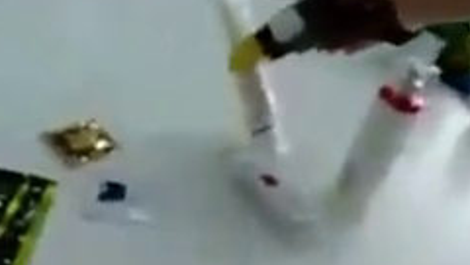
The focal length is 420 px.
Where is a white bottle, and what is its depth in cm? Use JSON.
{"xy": [386, 128], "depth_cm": 37.8}
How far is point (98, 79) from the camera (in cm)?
48.8
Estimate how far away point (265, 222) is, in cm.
37.2
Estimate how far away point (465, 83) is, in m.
1.10
